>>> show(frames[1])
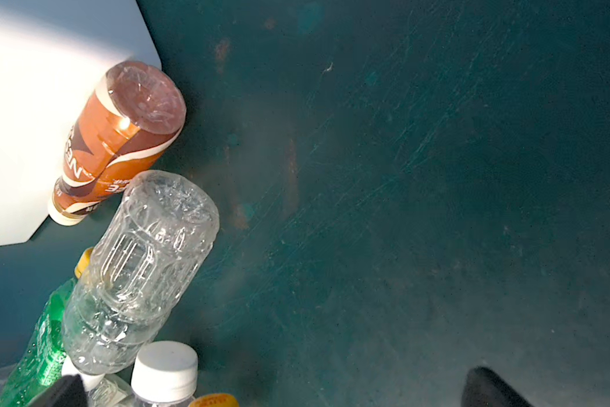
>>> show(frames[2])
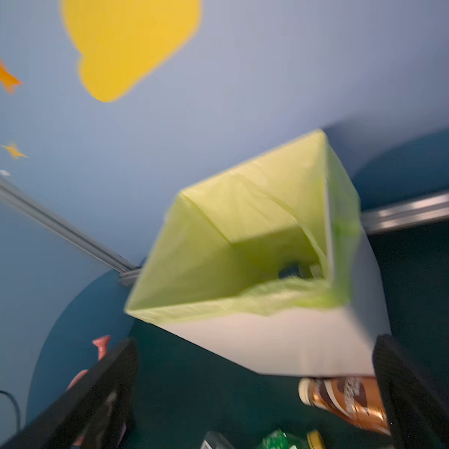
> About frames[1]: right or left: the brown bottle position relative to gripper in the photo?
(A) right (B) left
(B)
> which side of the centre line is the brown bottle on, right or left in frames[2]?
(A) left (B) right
(B)
